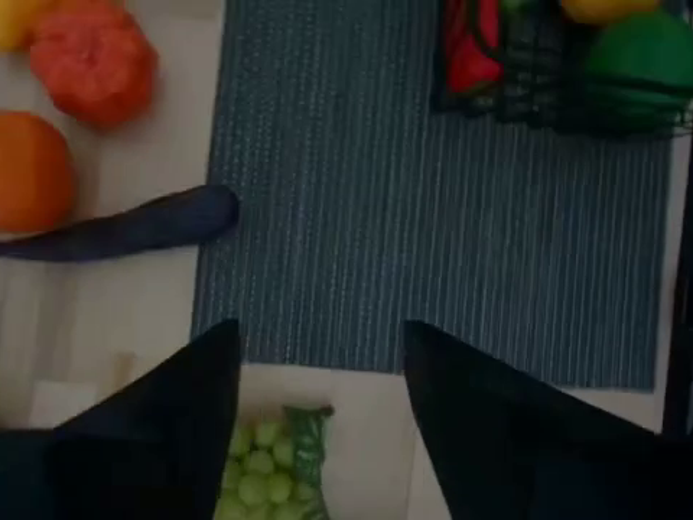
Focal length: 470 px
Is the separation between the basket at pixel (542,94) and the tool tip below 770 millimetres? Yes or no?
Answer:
yes
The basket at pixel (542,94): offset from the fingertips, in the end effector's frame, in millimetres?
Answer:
184 millimetres to the right, 56 millimetres up, 283 millimetres forward
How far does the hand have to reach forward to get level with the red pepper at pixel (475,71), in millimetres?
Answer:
251 millimetres
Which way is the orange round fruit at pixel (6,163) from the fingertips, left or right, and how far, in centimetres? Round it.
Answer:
17 centimetres to the left
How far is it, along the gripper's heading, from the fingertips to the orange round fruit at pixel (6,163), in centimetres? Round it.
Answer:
17 centimetres
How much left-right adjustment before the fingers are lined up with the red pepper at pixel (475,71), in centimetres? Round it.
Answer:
12 centimetres to the right
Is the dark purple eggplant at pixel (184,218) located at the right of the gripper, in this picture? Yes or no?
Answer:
no
